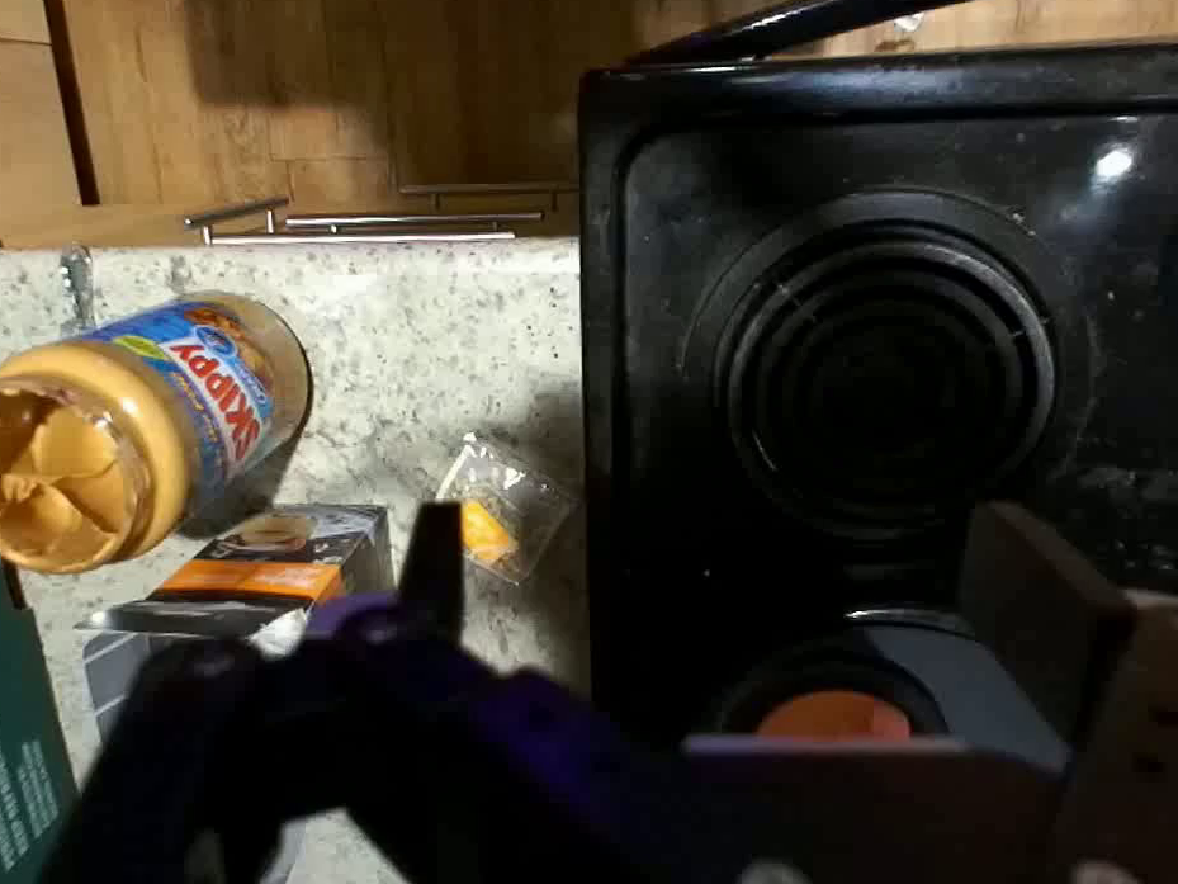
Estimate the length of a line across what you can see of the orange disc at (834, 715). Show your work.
Actual size ≈ 4.8 cm
Endpoints: (764, 717), (904, 714)
Apparent size = sqrt((904 - 764)^2 + (717 - 714)^2) = 140 px
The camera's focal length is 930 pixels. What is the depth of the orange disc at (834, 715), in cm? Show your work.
Depth = focal length * actual size / apparent size = 930 * 4.8 / 140 = 31.9 cm
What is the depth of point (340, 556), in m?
0.497
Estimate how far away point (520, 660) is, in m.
0.577
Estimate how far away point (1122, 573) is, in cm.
46.2
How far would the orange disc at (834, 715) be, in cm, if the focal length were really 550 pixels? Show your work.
Depth = focal length * actual size / apparent size = 550 * 4.8 / 140 = 18.9 cm
